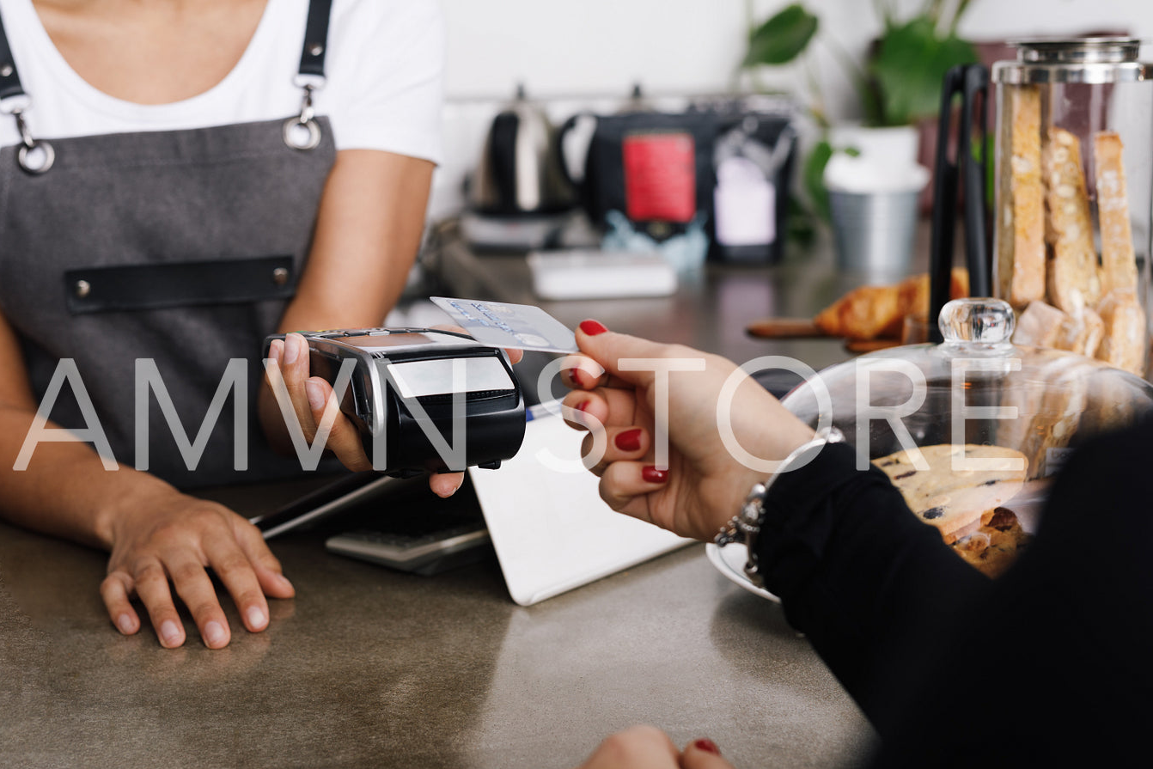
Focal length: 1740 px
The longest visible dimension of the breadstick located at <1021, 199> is 0.2 m.
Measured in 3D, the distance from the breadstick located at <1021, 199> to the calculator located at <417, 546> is 0.6 m.
